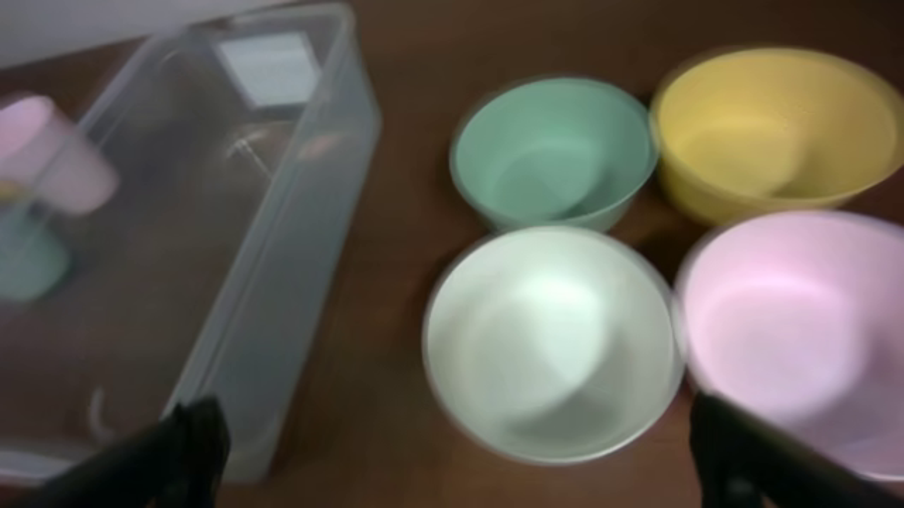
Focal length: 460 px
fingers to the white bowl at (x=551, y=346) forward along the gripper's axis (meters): 0.144
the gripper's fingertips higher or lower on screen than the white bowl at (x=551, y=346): lower
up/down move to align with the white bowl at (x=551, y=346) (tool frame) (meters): down 0.086
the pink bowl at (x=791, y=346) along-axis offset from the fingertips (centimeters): 12.0
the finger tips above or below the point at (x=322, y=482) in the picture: above
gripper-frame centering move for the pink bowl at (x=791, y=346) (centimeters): right 17.5, down 6.9
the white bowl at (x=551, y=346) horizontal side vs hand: right
